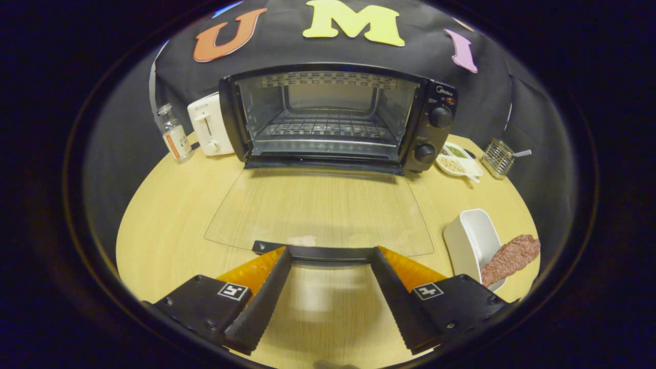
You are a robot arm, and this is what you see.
Find the distance between the spot at pixel (406, 260) and the snack plate at (457, 161). A rough figure will do. Answer: approx. 15 inches
Find the distance between the spot at pixel (232, 126) and the spot at pixel (258, 223). A rough figure will do. Answer: approx. 7 inches
Find the distance between the spot at pixel (415, 103) and the spot at pixel (448, 206). A rough figure will do. Answer: approx. 8 inches
Find the distance between the spot at pixel (239, 205) and the spot at pixel (427, 118). A rough figure will do. Answer: approx. 12 inches
